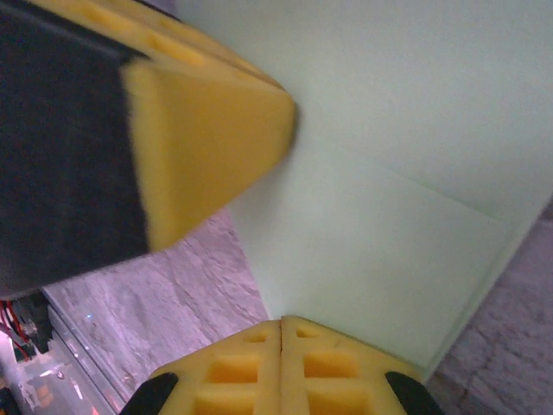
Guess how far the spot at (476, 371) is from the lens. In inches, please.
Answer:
2.7 in
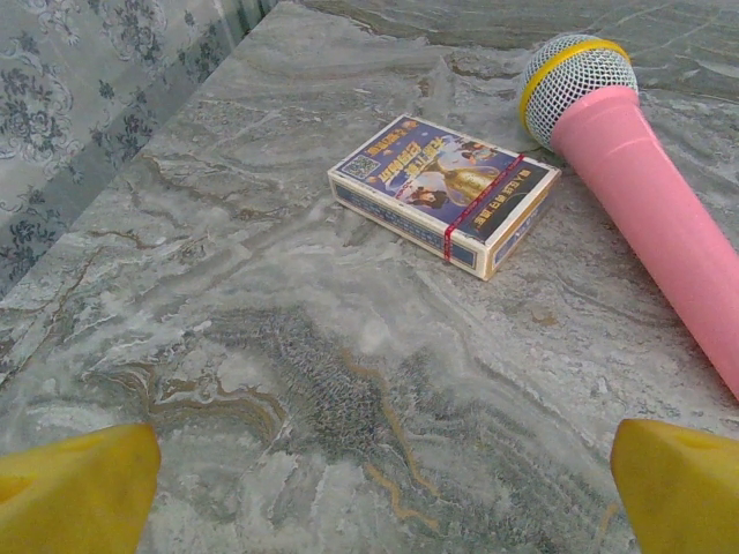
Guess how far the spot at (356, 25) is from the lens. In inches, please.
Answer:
14.1 in
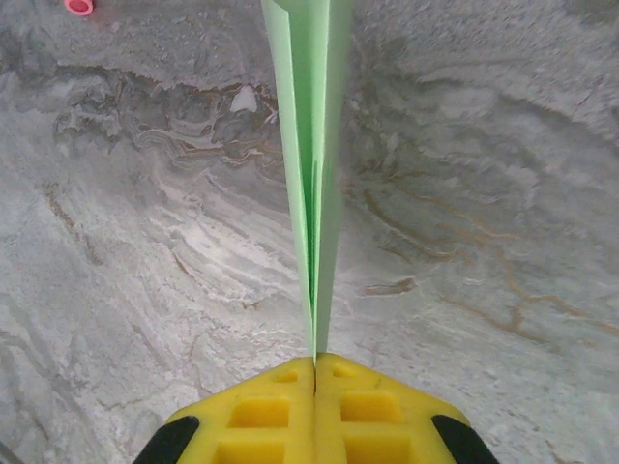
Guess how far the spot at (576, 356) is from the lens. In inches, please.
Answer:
5.5 in
